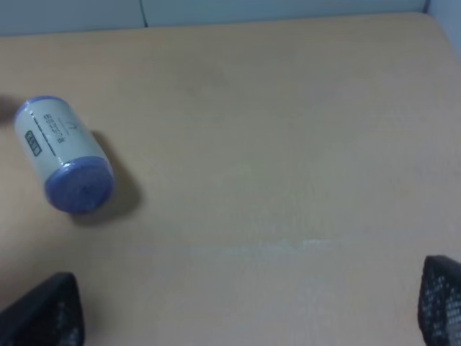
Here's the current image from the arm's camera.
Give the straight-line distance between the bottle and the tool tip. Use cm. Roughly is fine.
I estimate 31 cm.
